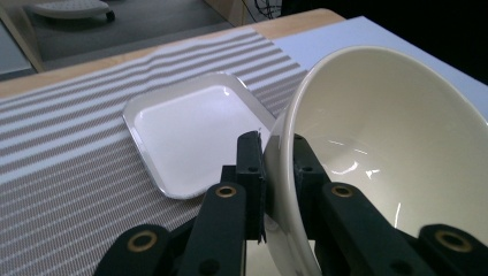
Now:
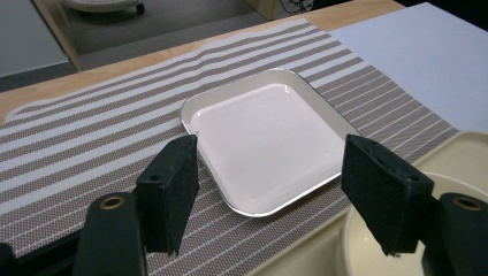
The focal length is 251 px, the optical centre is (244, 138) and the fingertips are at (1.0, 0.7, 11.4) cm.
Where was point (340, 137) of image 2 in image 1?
[268, 132]
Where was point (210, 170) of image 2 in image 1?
[146, 162]
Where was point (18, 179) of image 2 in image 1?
out of view
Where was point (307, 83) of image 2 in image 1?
[244, 86]
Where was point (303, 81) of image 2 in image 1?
[240, 83]
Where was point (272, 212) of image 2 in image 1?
[196, 194]
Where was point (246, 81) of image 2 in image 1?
[189, 83]
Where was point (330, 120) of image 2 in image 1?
[263, 117]
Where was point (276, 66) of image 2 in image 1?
[220, 70]
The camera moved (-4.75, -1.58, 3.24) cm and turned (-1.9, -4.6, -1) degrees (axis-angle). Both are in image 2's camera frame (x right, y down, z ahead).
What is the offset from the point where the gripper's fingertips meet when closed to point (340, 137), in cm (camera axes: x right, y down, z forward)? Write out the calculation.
Same point in image 1: (268, 132)
Lens distortion: small
With the camera's turn undone = (268, 132) rotated by (1.9, 4.6, 1) degrees = (289, 124)
Parallax in x = 289 - 340 = -51 px
Pixels from centre = 289 - 244 = 45 px
Depth = (focal length * move right - pixels from centre * move ahead) / parallax = (251 * (-4.75) - 45 * 3.24) / (-51) = (-1192.25 - 145.8) / (-51) = -1338.05 / (-51) = 26.2 cm
Right of the camera = (x - centre x) * depth / focal length = (340 - 244) * 26.2 / 251 = 10.0 cm
Down from the camera = (y - centre y) * depth / focal length = (137 - 138) * 26.2 / 251 = -0.1 cm
Offset = (right, down, depth) - fingertips = (10.0, -0.1, 26.2) - (1.0, 0.7, 11.4) = (9.0, -0.8, 14.8) cm
Between the fingers? no
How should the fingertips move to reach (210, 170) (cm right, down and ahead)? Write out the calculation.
Same point in image 1: (146, 162)
Lens distortion: small
With the camera's turn undone = (146, 162) rotated by (1.9, 4.6, 1) degrees = (168, 152)
Parallax in x = 168 - 210 = -42 px
Pixels from centre = 168 - 244 = -76 px
Depth = (focal length * move right - pixels from centre * move ahead) / parallax = (251 * (-4.75) - (-76) * 3.24) / (-42) = (-1192.25 - (-246.24)) / (-42) = -946.01 / (-42) = 22.5 cm
Right of the camera = (x - centre x) * depth / focal length = (210 - 244) * 22.5 / 251 = -3.0 cm
Down from the camera = (y - centre y) * depth / focal length = (170 - 138) * 22.5 / 251 = 2.9 cm
Offset = (right, down, depth) - fingertips = (-3.0, 2.9, 22.5) - (1.0, 0.7, 11.4) = (-4.0, 2.2, 11.1) cm
Between the fingers? no
